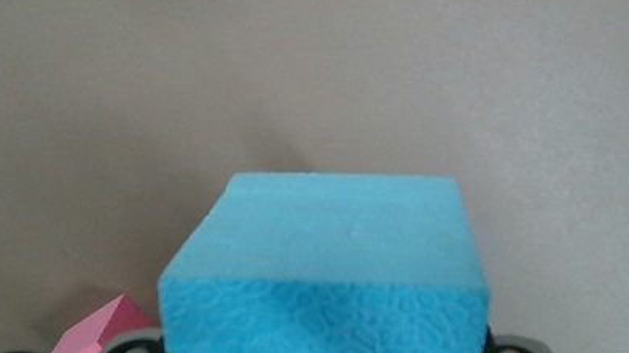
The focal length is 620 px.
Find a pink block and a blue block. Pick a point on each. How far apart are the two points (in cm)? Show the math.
Pink block: pixel (115, 318), depth: about 44.6 cm
Blue block: pixel (325, 299), depth: about 10.4 cm
Difference in the image plane: about 22.5 cm
Depth difference = 44.6 - 10.4 = 34.2 cm
Distance = sqrt(difference in the image plane^2 + depth difference^2) = sqrt(22.5^2 + 34.2^2) = 40.9 cm
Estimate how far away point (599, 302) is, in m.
0.51
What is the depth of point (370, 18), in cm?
43.6
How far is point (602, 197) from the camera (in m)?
0.49
